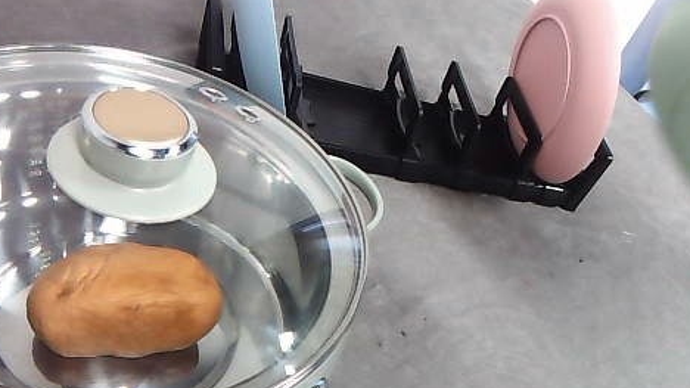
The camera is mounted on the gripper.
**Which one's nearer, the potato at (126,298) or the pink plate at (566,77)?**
potato

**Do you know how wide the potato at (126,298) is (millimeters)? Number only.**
62

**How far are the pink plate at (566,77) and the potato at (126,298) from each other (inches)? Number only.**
17.8

